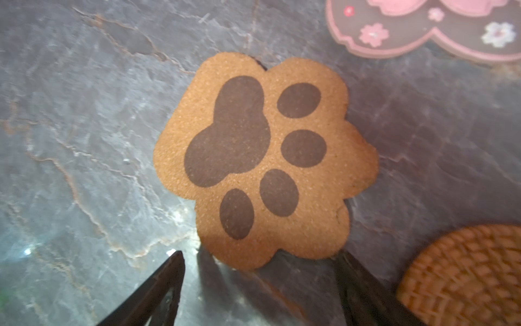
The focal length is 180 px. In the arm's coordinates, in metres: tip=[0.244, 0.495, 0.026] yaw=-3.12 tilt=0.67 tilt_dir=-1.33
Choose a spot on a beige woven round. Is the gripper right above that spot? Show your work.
Beige woven round: at (460, 287)
Going straight down, the gripper lands at: (257, 259)
Offset right in the picture ≈ 0.097 m
Offset up in the picture ≈ -0.009 m
Picture right, in the arm's axes = (cos(yaw), sin(yaw)) = (cos(-3.12), sin(-3.12)) = (-1.000, -0.022)
Picture up, in the arm's axes = (-sin(yaw), cos(yaw)) = (0.022, -1.000)
Move = offset right × picture right + offset up × picture up = 0.097 × (-1.000, -0.022) + (-0.009) × (0.022, -1.000) = (-0.097, 0.007) m
Goal = tip + move = (0.244, 0.495) + (-0.097, 0.007) = (0.147, 0.502) m
Distance to move = √((-0.097)² + 0.007²) = 0.097 m
Lined up (within 0.02 m)? 0.097 ≥ 0.02, so no
